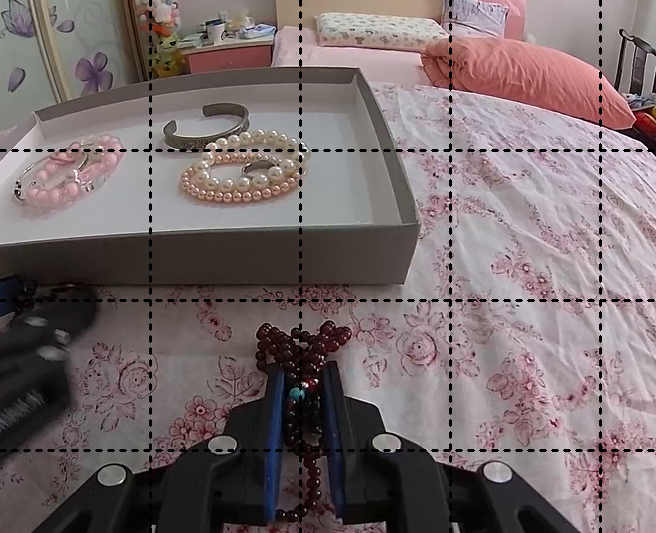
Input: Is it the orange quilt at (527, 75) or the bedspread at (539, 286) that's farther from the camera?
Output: The orange quilt
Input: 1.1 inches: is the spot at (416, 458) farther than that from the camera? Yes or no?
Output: Yes
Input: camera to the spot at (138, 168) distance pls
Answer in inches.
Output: About 8.6 inches
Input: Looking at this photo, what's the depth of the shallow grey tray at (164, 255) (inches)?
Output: About 5.3 inches
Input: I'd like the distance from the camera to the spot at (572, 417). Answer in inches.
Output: About 4.5 inches
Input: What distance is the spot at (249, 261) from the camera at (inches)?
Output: About 5.5 inches
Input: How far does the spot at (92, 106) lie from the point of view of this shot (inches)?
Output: About 10.4 inches
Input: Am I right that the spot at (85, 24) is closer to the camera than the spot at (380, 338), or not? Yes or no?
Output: No
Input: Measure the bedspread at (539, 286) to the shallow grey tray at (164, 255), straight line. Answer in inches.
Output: About 6.9 inches
